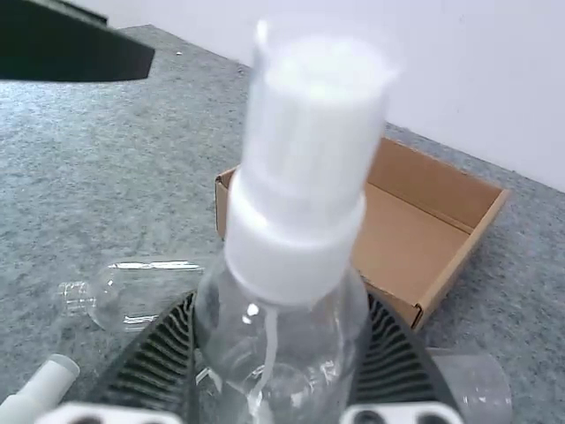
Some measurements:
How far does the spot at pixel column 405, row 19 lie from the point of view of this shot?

Roughly 430 mm.

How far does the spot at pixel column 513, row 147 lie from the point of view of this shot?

Roughly 431 mm.

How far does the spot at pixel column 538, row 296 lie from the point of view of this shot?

Roughly 300 mm.

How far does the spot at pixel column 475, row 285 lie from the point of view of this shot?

Roughly 299 mm.

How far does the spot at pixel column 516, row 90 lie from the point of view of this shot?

Roughly 402 mm.

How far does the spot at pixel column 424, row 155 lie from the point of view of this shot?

Roughly 341 mm.

